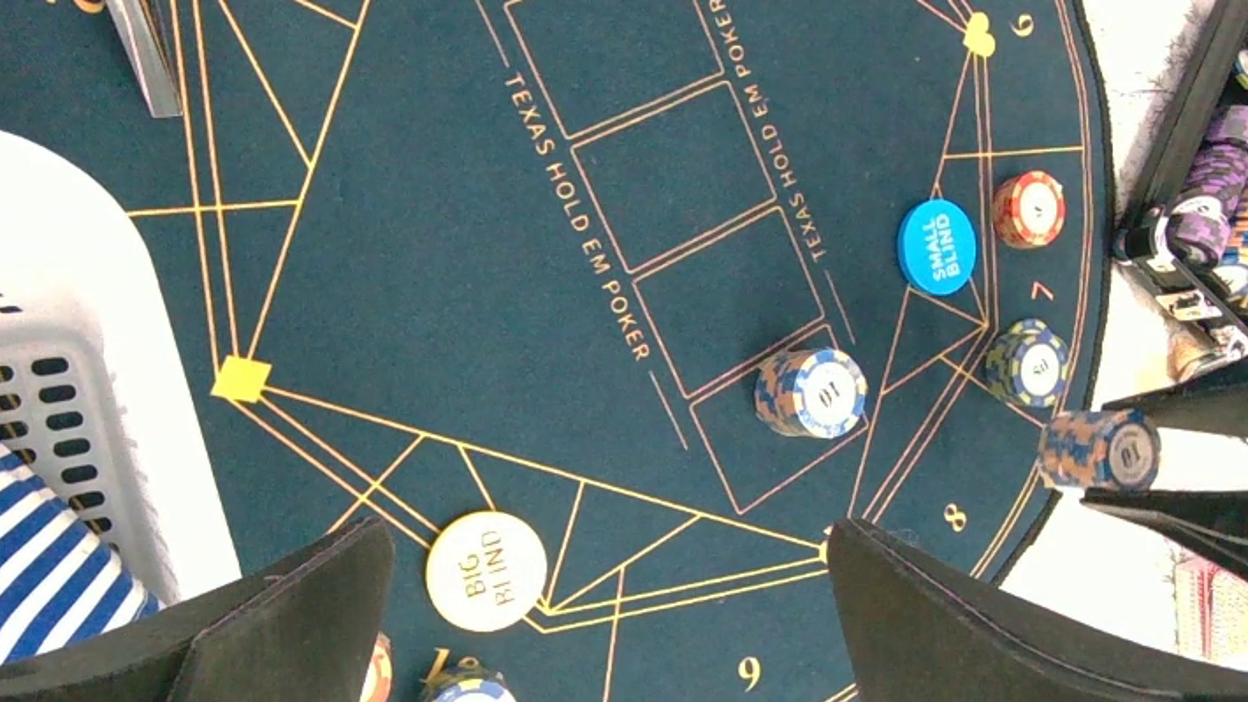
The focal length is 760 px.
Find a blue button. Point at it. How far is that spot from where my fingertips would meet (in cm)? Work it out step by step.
Where the fingertips would meet: at (612, 525), depth ≈ 14.9 cm
Blue button: at (939, 241), depth ≈ 40.0 cm
Ahead = object depth − fingertip depth = 40.0 − 14.9 = 25.1 cm
Right of the fingertips ≈ 17.0 cm
Down from the fingertips ≈ -11.9 cm
Total distance = √(ahead² + right² + down²) = √(25.1² + 17.0² + (-11.9)²) = 32.6 cm
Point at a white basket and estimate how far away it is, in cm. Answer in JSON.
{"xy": [21, 326], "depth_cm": 24.6}
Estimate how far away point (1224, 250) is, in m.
0.436
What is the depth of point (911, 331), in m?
0.403
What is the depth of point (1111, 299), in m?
0.467
